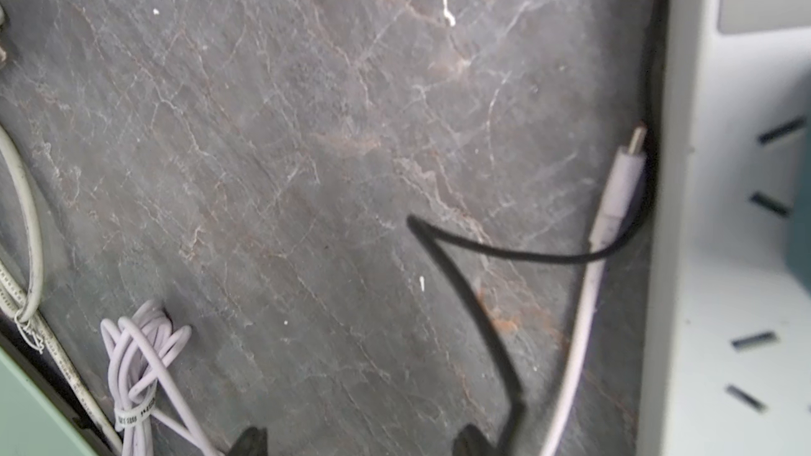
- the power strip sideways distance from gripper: 9 cm right
